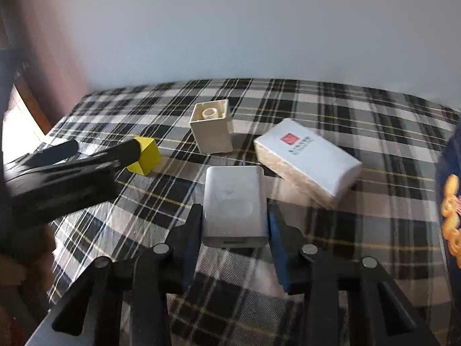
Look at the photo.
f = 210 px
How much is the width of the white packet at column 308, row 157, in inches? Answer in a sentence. To fit around the white packet at column 308, row 157, the fingers should spread 1.8 in.
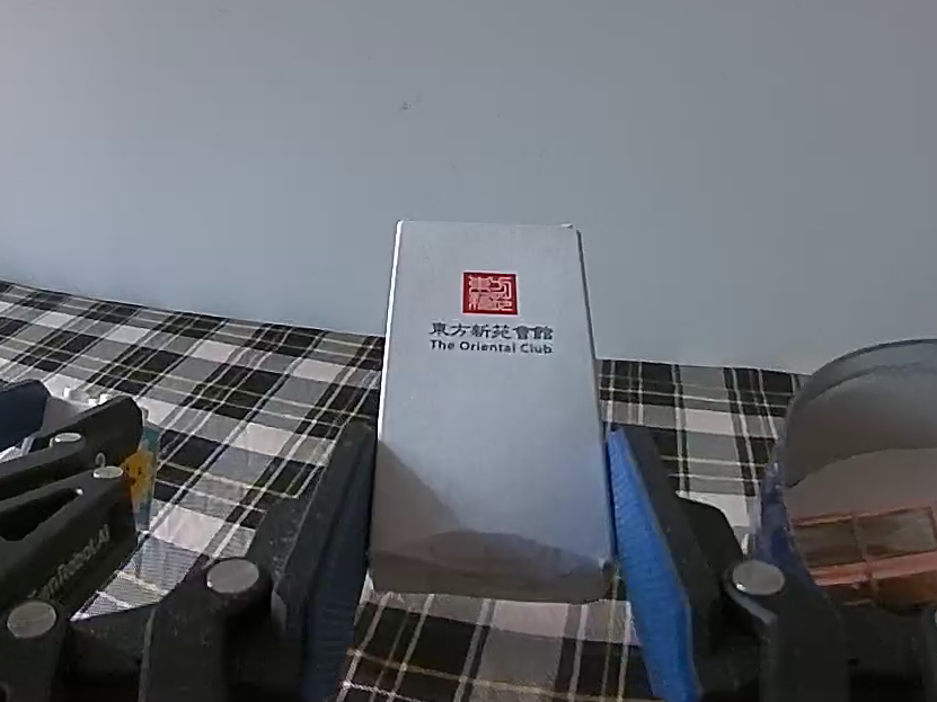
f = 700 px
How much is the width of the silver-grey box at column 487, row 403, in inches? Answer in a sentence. To fit around the silver-grey box at column 487, row 403, the fingers should spread 1.5 in.
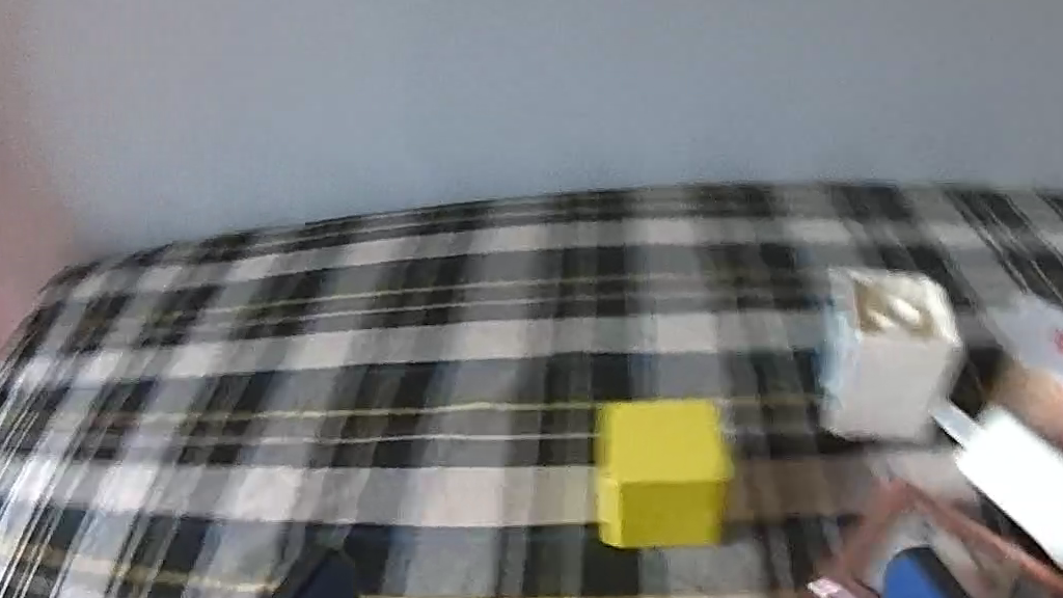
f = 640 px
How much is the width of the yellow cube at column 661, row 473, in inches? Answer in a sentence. To fit around the yellow cube at column 661, row 473, the fingers should spread 1.3 in.
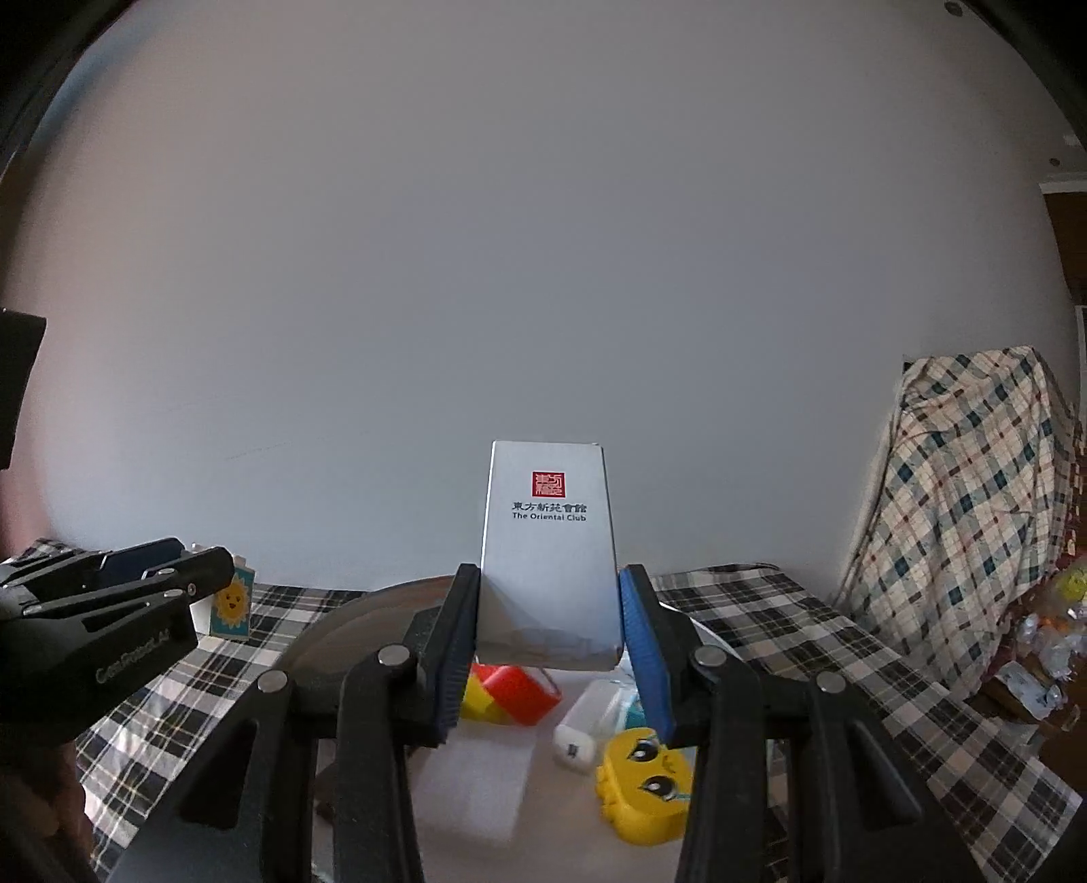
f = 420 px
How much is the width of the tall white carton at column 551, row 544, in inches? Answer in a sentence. To fit around the tall white carton at column 551, row 544, the fingers should spread 1.6 in.
